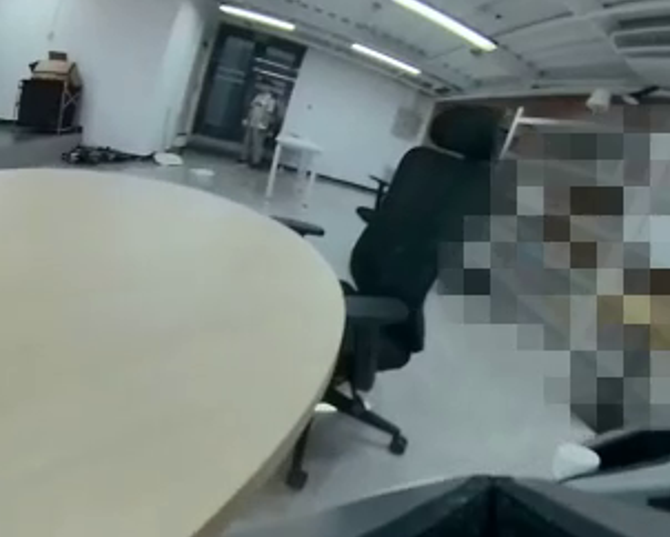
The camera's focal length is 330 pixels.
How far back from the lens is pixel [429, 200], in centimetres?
Around 96.2 cm

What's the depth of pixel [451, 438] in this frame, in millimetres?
Around 1129 mm

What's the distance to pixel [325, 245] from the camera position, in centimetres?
Around 321.8 cm

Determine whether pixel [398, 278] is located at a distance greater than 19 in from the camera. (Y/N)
Y

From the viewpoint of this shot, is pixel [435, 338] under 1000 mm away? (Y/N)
N

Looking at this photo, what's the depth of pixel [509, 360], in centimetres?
Around 176.5 cm

